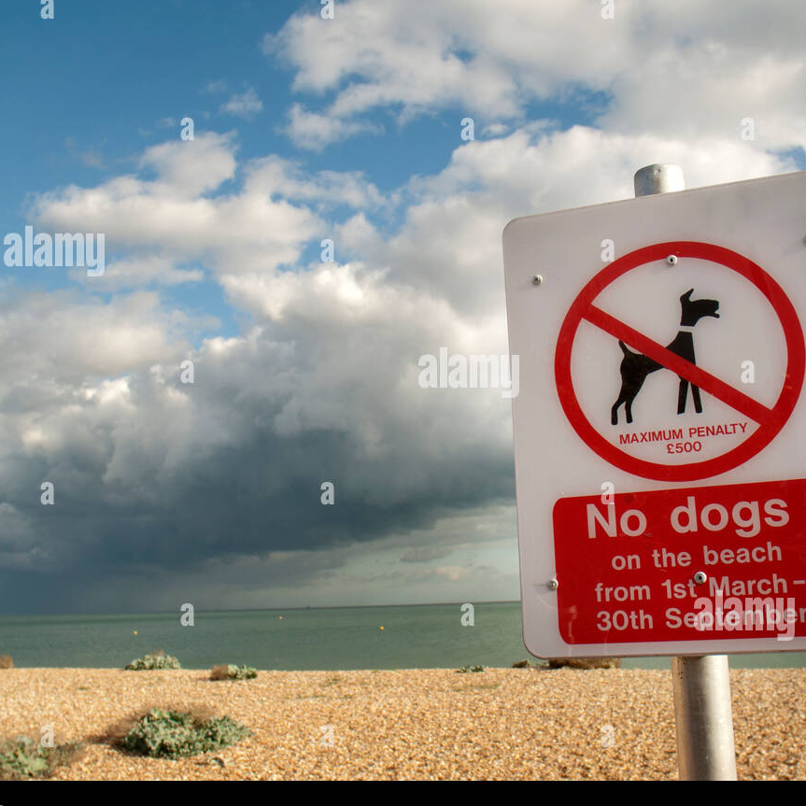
In terms of distance to the camera, which is greater: the spot at pixel (579, 239) or the metal sign post?
1: the spot at pixel (579, 239)
2: the metal sign post
1: the spot at pixel (579, 239)
Distance of the sign from the lens?
1: 215.7 cm
2: 100.2 cm
3: 147.0 cm
4: 68.3 cm
2: 100.2 cm
If you measured straight from the sign at (696, 426) to the metal sign post at (696, 670) with a ruler, what would you get?
1: 13.0 cm
2: 27.6 cm
2: 27.6 cm
Which is the far one, the spot at pixel (702, 426) or the clump of vegetation at (2, 758)?
1: the clump of vegetation at (2, 758)
2: the spot at pixel (702, 426)
1: the clump of vegetation at (2, 758)
How far is the spot at pixel (798, 272) away from the clump of vegetation at (2, 758)?
1: 464.8 cm
2: 256.7 cm
1: 464.8 cm
The spot at pixel (798, 272) is how far from the camera?
1: 313.6 cm
2: 147.5 cm
3: 215.0 cm
4: 101.1 cm
4: 101.1 cm
what is distance between the spot at pixel (579, 239) and the spot at pixel (702, 426)
1: 28.9 cm
2: 52.1 cm
1: 28.9 cm
Check whether the distance from the camera to the spot at pixel (696, 253) is below 70 cm.
1: Yes
2: No
2: No
